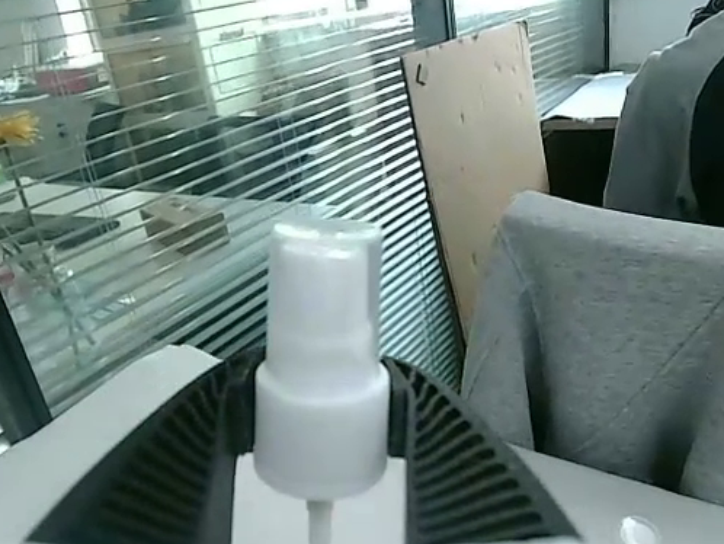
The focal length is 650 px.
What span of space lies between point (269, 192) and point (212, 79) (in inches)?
7.78

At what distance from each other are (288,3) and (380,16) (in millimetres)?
245

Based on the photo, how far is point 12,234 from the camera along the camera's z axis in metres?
0.725

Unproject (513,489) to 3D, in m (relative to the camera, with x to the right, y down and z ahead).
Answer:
(0.021, 0.030, 0.093)

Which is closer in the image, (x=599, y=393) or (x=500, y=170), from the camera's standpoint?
(x=599, y=393)

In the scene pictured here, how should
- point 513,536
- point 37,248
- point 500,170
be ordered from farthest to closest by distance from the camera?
point 500,170
point 37,248
point 513,536

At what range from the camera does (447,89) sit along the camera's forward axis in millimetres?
1232

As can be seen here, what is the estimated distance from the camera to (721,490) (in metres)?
0.485

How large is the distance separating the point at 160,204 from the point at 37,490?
1.333 feet

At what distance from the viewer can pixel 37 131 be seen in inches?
29.04

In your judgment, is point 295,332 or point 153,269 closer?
point 295,332

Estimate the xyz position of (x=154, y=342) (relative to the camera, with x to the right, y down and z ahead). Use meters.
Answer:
(-0.283, 0.096, 0.890)

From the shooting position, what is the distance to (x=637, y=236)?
45.6 cm

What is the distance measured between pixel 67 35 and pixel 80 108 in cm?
8.3

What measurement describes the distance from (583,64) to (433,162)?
108.8cm

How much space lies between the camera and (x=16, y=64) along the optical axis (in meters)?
0.710

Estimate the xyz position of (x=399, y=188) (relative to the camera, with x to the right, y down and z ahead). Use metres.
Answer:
(0.075, -0.169, 1.322)

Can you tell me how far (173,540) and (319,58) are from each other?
1.090m

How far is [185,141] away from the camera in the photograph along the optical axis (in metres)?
0.900

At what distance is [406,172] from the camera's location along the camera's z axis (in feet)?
4.399

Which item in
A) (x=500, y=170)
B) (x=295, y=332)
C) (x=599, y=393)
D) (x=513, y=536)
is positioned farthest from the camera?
(x=500, y=170)

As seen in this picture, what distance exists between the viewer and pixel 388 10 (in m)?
1.233

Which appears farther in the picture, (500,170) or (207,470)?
(500,170)
